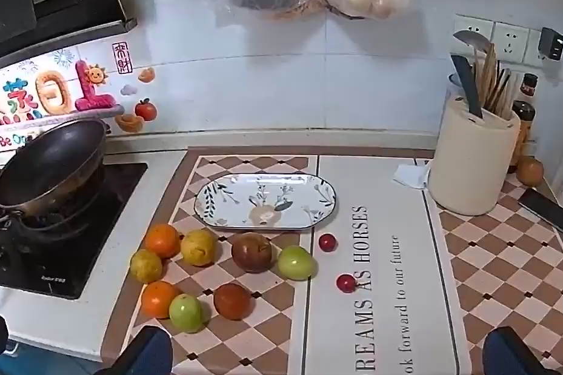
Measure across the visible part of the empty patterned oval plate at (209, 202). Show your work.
Real span ≈ 28.6 cm
Opposite edges: (194, 201), (337, 201)
Span in pixels = 337 - 194 = 143 px
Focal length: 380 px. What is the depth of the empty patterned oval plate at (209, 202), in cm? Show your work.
Depth = focal length · real span / span in pixels = 380 · 28.6 / 143 = 76.0 cm
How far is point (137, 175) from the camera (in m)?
0.826
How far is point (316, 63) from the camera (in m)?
0.756
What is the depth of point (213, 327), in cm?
55.0
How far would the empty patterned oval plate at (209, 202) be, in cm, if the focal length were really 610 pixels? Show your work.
Depth = focal length · real span / span in pixels = 610 · 28.6 / 143 = 122.0 cm
